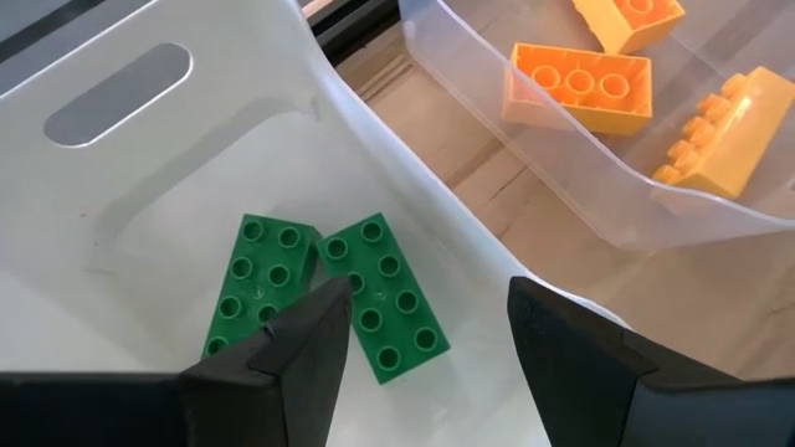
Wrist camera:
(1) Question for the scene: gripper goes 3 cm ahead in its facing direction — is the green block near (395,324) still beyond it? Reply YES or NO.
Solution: YES
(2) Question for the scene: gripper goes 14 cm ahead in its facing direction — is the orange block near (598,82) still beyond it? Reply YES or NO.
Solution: NO
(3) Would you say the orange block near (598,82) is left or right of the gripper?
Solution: right
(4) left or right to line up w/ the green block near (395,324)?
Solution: left
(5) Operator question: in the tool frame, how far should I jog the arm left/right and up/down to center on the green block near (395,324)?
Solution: left by 1.2 cm; down by 3.7 cm
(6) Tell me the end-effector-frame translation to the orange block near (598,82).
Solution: right by 8.4 cm; up by 5.5 cm; forward by 10.8 cm
